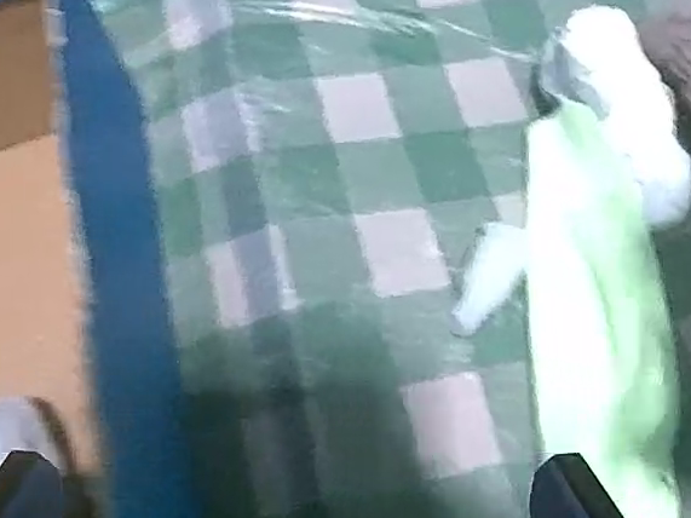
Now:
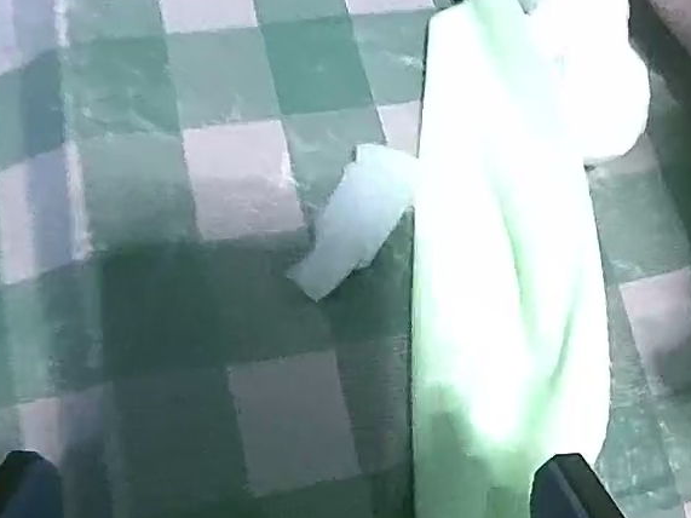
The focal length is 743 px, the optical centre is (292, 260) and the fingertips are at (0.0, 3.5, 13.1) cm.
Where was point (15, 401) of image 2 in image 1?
[238, 417]
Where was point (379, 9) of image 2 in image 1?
[488, 122]
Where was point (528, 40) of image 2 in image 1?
[603, 141]
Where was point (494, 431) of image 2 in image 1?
[592, 436]
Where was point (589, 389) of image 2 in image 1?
[663, 397]
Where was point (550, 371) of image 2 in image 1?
[631, 389]
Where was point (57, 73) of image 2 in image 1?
[253, 172]
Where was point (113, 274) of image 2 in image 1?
[313, 319]
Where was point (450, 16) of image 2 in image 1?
[542, 125]
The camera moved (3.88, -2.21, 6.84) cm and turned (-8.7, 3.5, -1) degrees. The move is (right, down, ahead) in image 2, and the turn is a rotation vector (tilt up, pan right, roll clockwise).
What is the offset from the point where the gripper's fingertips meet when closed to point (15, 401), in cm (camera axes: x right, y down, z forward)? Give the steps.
Match in image 1: (238, 417)
Lens distortion: too large to triangulate
Estimated depth: about 18.9 cm
Right of the camera: about -7.5 cm
Down from the camera: about 3.8 cm
Offset = (right, down, depth) - fingertips = (-7.5, 3.8, 18.9) - (0.0, 3.5, 13.1) = (-7.5, 0.3, 5.8) cm
Between the fingers? no
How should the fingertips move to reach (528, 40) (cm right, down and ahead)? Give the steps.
Match in image 1: (603, 141)
Lens distortion: too large to triangulate
Estimated depth: about 19.7 cm
Right of the camera: about 6.7 cm
Down from the camera: about -6.3 cm
Offset = (right, down, depth) - fingertips = (6.7, -6.3, 19.7) - (0.0, 3.5, 13.1) = (6.7, -9.8, 6.6) cm
Between the fingers? no
